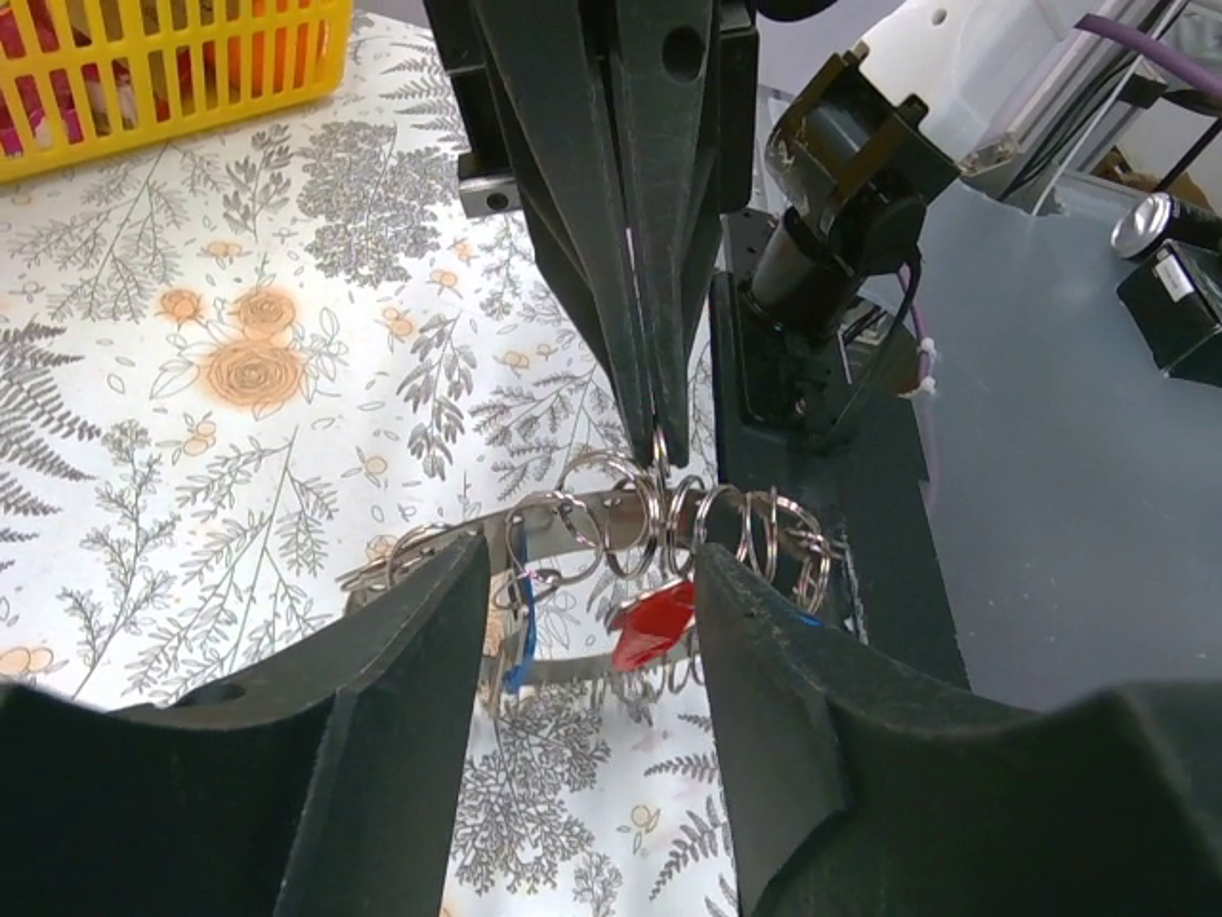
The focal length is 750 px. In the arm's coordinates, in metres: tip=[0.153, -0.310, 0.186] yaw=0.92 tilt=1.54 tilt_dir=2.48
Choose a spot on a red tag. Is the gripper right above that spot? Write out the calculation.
Red tag: pixel (655, 625)
Where the gripper would land: (481, 783)
Offset right in the image ≈ 0.027 m
Offset up in the image ≈ 0.006 m
Image right, in the arm's axes = (cos(yaw), sin(yaw)) = (cos(0.92), sin(0.92)) = (0.606, 0.796)
Image up, in the arm's axes = (-sin(yaw), cos(yaw)) = (-0.796, 0.606)
Move = offset right * image right + offset up * image up = 0.027 * (0.606, 0.796) + 0.006 * (-0.796, 0.606) = (0.012, 0.025) m
Goal = tip + move = (0.153, -0.310) + (0.012, 0.025) = (0.165, -0.285) m
Distance to move = sqrt(0.012^2 + 0.025^2) = 0.028 m
Lined up (within 0.02 m)? 0.028 >= 0.02, so no
